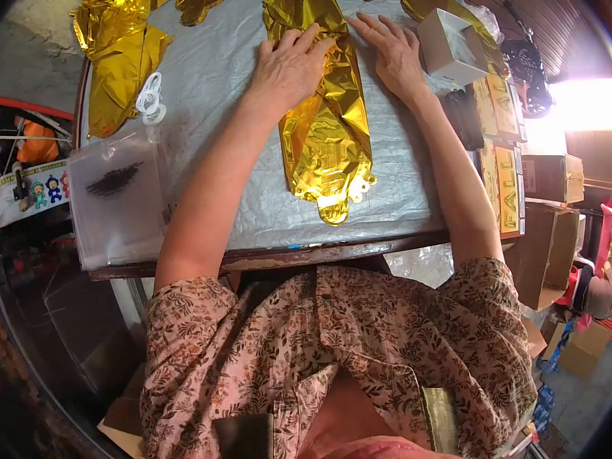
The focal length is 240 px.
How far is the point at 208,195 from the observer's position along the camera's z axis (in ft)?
0.787

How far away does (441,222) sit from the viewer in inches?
13.79

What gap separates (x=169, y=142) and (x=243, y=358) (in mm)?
307

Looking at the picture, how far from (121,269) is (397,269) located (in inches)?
47.08

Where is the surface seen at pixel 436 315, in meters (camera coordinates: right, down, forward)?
(0.171, 0.112, 0.260)

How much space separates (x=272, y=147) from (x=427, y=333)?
0.307 m

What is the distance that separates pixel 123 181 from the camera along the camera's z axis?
11.20 inches

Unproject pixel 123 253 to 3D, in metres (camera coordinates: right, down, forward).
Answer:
(-0.295, 0.040, 0.298)

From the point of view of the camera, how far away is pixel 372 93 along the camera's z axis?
1.022 ft

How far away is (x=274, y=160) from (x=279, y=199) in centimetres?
5.6

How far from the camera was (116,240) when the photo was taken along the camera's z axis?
0.959 ft

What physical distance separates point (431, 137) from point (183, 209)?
340 millimetres

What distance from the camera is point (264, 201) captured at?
322 millimetres

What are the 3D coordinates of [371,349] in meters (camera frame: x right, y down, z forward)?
(0.070, 0.126, 0.220)

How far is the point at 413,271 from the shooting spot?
119.2cm

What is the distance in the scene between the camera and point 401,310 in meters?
0.264

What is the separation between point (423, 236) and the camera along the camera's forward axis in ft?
1.134

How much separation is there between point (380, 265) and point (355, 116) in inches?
12.76
